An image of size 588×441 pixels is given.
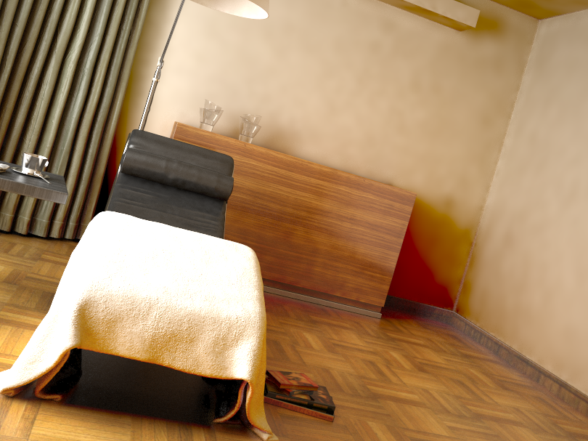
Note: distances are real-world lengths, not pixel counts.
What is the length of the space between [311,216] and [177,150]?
1.16m

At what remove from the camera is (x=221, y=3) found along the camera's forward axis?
8.97ft

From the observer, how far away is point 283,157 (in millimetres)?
4120

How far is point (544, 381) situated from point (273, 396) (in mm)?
2196

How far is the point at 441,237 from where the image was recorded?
195 inches

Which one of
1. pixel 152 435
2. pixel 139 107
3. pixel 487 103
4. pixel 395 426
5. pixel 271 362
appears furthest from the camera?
pixel 487 103

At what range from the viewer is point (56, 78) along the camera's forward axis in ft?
12.2

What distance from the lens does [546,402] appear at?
141 inches

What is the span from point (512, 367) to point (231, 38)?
9.42 feet

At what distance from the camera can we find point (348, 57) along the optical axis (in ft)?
15.0

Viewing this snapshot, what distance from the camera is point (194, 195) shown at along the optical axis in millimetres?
3335

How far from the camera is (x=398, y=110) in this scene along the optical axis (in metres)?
4.71

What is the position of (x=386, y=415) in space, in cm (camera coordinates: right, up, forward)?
(38, -78, 266)

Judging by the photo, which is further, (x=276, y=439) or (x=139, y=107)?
(x=139, y=107)

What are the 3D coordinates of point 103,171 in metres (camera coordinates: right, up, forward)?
(-1.20, 0.31, 4.07)

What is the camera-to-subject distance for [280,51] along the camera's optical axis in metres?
4.44

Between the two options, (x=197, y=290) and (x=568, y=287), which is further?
(x=568, y=287)

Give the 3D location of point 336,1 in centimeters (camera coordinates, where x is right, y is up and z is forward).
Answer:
(30, 157, 447)

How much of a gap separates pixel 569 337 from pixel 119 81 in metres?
3.14

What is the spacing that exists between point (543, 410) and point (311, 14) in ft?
9.55

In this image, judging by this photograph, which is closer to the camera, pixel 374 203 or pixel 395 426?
pixel 395 426

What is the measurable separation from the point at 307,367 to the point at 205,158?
1.22m

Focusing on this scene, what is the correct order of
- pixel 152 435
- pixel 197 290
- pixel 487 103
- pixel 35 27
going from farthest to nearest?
1. pixel 487 103
2. pixel 35 27
3. pixel 197 290
4. pixel 152 435
